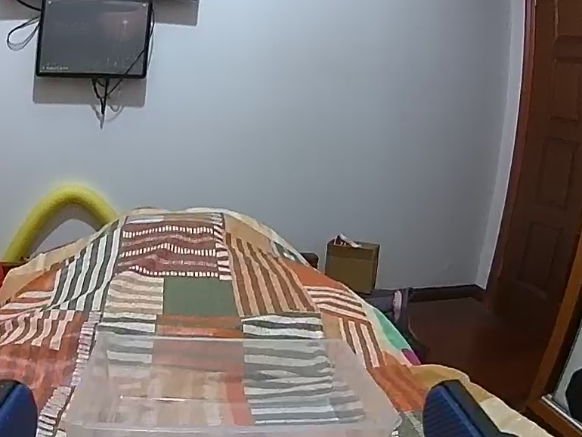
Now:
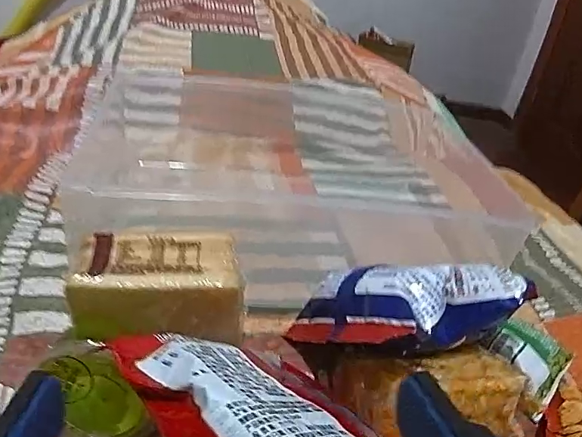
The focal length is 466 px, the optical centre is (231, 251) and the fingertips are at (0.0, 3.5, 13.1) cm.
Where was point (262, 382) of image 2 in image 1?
out of view
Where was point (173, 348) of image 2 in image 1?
out of view
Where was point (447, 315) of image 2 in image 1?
out of view
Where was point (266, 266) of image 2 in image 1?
out of view
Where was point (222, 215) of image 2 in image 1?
out of view
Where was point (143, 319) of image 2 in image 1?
out of view
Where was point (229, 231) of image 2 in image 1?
out of view
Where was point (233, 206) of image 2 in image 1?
[186, 433]
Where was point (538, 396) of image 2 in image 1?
out of view
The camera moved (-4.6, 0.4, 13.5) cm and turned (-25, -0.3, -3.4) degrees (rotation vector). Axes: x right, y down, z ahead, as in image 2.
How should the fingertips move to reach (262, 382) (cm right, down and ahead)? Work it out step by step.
In image 1: out of view, so can't triangulate
Depth ≈ 13.4 cm
Right of the camera = (x - centre x) × depth / focal length = (262 - 231) × 13.4 / 466 = 0.9 cm
Down from the camera = (y - centre y) × depth / focal length = (382 - 251) × 13.4 / 466 = 3.8 cm
From the fingertips = (right, down, depth) - fingertips = (0.9, 3.8, 13.4) - (0.0, 3.5, 13.1) = (0.9, 0.3, 0.3) cm
Between the fingers? yes
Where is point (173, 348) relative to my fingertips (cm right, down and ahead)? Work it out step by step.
In image 1: out of view, so can't triangulate
Depth ≈ 14.6 cm
Right of the camera = (x - centre x) × depth / focal length = (173 - 231) × 14.6 / 466 = -1.8 cm
Down from the camera = (y - centre y) × depth / focal length = (348 - 251) × 14.6 / 466 = 3.0 cm
From the fingertips = (right, down, depth) - fingertips = (-1.8, 3.0, 14.6) - (0.0, 3.5, 13.1) = (-1.8, -0.5, 1.5) cm
Between the fingers? no
